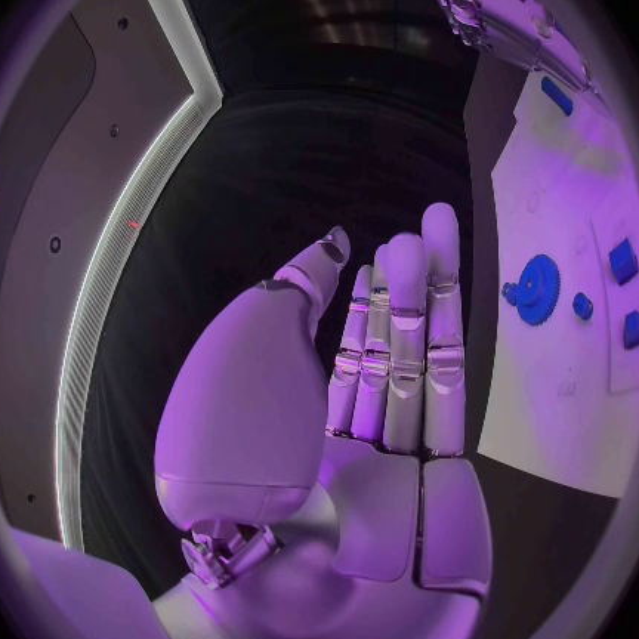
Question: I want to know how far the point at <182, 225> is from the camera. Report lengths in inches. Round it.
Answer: Approx. 31 inches.

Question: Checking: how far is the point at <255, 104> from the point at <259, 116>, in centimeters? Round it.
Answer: Approx. 17 centimeters.

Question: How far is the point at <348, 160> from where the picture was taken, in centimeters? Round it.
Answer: Approx. 70 centimeters.

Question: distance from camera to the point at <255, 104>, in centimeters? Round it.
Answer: Approx. 95 centimeters.

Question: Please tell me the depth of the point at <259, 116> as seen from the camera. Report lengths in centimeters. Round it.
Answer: Approx. 90 centimeters.

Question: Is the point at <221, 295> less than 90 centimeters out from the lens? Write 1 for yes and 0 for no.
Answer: 1

